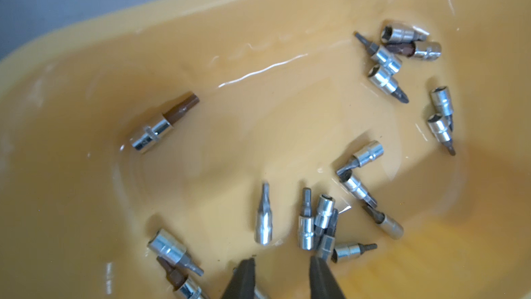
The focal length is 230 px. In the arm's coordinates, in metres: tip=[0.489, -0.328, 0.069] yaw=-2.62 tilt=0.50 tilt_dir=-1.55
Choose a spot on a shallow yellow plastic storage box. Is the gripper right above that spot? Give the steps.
Shallow yellow plastic storage box: pixel (463, 260)
Going straight down, the gripper lands at: (264, 230)
Error right in the image ≈ 0.115 m
Error up in the image ≈ -0.017 m
Image right, in the arm's axes = (cos(yaw), sin(yaw)) = (cos(-2.62), sin(-2.62)) = (-0.867, -0.498)
Image up, in the arm's axes = (-sin(yaw), cos(yaw)) = (0.498, -0.867)
Move = error right × image right + error up × image up = 0.115 × (-0.867, -0.498) + (-0.017) × (0.498, -0.867) = (-0.108, -0.043) m
New position = tip + move = (0.489, -0.328) + (-0.108, -0.043) = (0.381, -0.371) m
Length of the move = √((-0.108)² + (-0.043)²) = 0.116 m
Lined up (within 0.02 m)? 0.116 ≥ 0.02, so no
